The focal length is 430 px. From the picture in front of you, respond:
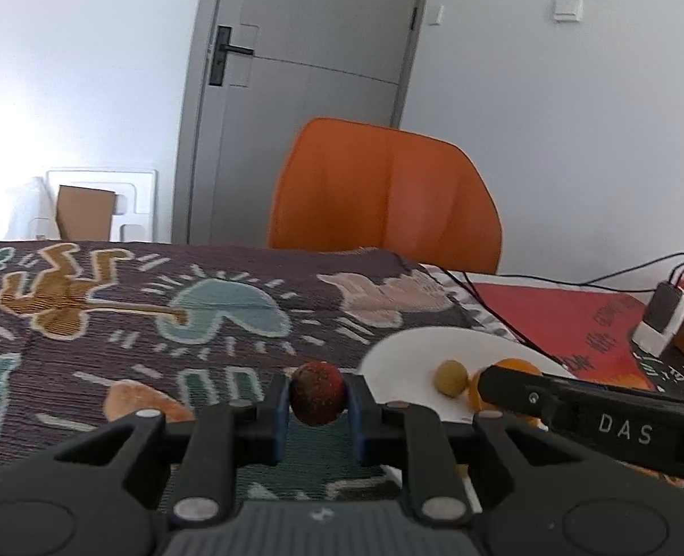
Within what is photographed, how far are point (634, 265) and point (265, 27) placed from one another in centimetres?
143.4

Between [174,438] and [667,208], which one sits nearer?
[174,438]

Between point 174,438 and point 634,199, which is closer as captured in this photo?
point 174,438

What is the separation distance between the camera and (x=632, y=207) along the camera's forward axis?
29.63 inches

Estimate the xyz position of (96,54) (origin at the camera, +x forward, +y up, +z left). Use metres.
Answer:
(1.208, 0.835, 0.892)

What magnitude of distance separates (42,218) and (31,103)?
467 mm

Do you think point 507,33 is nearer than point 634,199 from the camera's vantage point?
No

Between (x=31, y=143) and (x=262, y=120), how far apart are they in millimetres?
938

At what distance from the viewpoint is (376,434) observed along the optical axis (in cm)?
9.9

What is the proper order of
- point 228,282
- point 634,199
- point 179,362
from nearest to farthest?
point 179,362 → point 228,282 → point 634,199

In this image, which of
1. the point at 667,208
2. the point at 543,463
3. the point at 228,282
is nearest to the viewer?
the point at 543,463

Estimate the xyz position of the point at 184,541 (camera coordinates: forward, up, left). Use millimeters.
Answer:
(49, -38, 22)

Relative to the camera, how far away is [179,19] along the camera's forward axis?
1260mm

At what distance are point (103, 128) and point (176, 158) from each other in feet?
1.065

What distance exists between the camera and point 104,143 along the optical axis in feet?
4.505

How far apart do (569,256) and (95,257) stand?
3.205 feet

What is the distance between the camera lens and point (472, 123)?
1280mm

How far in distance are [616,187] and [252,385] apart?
2.929 feet

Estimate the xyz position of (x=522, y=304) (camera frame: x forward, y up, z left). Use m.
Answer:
(0.542, -0.035, -0.247)

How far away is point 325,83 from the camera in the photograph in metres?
1.557

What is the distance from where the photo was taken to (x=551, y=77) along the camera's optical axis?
944 mm

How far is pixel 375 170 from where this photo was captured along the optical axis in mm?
795

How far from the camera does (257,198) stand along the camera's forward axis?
5.497 feet
